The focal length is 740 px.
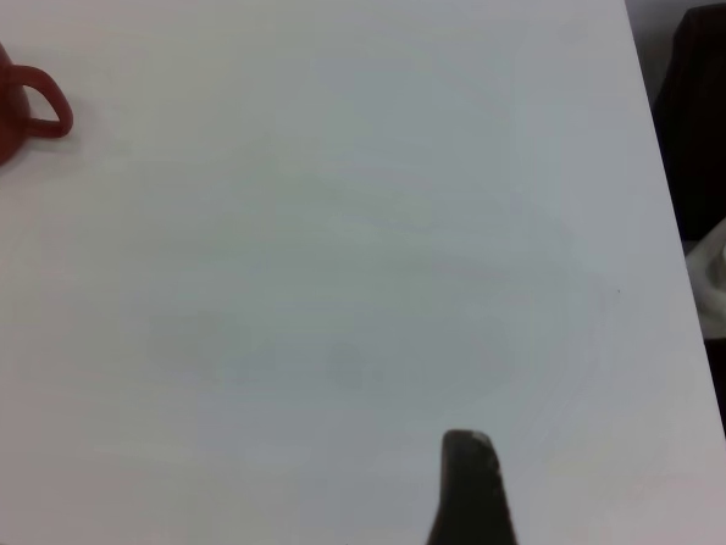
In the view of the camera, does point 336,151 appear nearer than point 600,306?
No

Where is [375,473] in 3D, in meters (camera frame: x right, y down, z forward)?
(0.008, 0.129, 0.475)

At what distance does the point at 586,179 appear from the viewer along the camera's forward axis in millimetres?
620

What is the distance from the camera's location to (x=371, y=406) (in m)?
0.498

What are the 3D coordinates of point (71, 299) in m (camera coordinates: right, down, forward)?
(-0.202, 0.019, 0.514)

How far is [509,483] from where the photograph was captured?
481 millimetres

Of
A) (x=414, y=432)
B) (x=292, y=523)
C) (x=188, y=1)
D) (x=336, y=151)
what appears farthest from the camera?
(x=188, y=1)

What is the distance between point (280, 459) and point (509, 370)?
17.1 centimetres

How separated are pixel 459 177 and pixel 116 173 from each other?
0.271 metres

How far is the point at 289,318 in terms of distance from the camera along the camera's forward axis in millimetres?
524

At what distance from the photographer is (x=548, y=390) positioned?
0.518 m

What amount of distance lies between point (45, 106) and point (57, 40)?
0.079m

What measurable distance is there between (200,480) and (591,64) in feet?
1.649

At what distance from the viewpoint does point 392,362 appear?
1.693 feet

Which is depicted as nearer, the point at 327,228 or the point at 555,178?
the point at 327,228

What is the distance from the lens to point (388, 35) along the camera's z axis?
68.3 centimetres

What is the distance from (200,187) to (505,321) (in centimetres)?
25.3

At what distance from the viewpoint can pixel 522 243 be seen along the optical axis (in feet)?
1.904

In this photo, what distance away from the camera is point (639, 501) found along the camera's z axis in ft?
1.592

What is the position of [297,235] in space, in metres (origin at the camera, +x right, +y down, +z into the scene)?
(-0.050, -0.028, 0.561)

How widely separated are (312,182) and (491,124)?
16.7 centimetres

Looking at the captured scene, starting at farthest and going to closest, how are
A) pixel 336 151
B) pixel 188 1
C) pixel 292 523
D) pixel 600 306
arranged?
pixel 188 1 → pixel 336 151 → pixel 600 306 → pixel 292 523

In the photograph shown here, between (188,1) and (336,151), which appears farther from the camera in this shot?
(188,1)
